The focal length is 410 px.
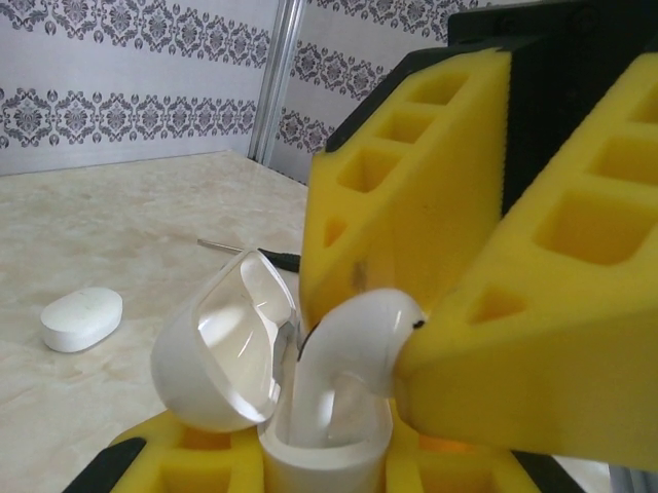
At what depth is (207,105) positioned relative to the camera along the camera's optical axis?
0.728m

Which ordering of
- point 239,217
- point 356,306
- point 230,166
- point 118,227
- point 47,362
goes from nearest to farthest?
point 356,306, point 47,362, point 118,227, point 239,217, point 230,166

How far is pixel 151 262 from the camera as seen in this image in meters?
0.422

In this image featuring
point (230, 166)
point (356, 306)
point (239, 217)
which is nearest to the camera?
point (356, 306)

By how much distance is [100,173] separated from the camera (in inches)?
22.51

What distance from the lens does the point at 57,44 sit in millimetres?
482

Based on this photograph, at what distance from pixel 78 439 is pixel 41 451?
0.019 meters

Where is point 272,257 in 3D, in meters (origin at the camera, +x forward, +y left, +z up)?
(0.476, 0.058, -0.009)

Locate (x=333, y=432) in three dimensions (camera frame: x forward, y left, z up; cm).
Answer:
(6.1, -0.2, -2.8)

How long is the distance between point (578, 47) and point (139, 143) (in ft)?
2.186

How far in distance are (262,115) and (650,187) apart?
0.867m

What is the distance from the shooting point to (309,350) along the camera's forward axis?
60 millimetres

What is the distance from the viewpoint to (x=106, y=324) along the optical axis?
30.8 centimetres

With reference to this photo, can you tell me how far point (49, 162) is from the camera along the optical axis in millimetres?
533

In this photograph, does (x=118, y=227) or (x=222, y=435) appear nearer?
(x=222, y=435)

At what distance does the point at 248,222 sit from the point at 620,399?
0.545 m

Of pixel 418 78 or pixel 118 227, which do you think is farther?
pixel 118 227

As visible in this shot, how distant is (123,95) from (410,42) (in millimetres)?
476

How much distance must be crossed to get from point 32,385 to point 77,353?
36mm

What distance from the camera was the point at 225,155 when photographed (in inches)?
31.33

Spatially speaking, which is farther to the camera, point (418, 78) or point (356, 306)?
point (418, 78)

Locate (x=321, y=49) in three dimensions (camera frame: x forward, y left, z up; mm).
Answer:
(778, 2, 387)

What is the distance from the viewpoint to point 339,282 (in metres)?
0.065
